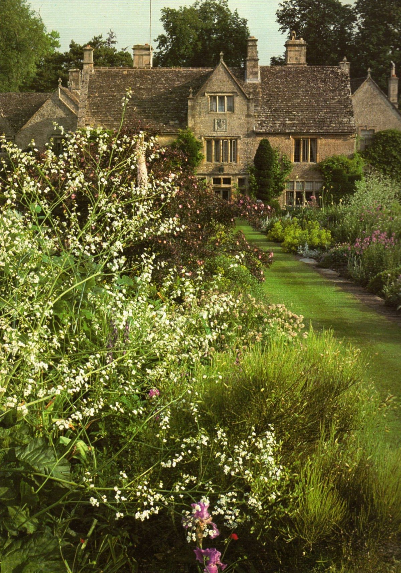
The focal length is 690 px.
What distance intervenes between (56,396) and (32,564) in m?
1.22

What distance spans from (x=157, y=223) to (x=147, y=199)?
993mm

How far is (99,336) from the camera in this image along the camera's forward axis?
4.91 metres

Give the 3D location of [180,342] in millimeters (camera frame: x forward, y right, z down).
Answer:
(5285, -155, 430)

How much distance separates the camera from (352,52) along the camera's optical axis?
49.4 meters

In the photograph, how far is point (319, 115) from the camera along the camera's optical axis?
36.3 metres

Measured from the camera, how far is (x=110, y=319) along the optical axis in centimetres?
529

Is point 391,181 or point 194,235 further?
point 391,181

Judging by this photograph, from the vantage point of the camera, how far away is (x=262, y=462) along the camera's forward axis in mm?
3830

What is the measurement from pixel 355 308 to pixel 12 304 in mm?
7848

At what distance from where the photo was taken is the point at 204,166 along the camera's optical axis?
36.0 metres

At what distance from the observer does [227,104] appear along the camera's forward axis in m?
35.7

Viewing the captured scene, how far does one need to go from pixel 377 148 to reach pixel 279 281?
27847mm

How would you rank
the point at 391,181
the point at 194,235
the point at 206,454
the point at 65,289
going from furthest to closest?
the point at 391,181 → the point at 194,235 → the point at 65,289 → the point at 206,454

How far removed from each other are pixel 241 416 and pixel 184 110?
33.6m

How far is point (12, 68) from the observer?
50.1m

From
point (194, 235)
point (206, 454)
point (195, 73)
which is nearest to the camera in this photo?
point (206, 454)

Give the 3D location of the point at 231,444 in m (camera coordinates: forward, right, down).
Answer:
(4.03, 0.18, 0.92)

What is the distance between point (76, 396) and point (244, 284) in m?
5.47

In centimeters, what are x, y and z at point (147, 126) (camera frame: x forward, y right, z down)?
(1108, -85, -256)

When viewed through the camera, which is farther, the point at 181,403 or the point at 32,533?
the point at 181,403

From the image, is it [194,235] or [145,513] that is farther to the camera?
[194,235]

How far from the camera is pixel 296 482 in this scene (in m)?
3.99
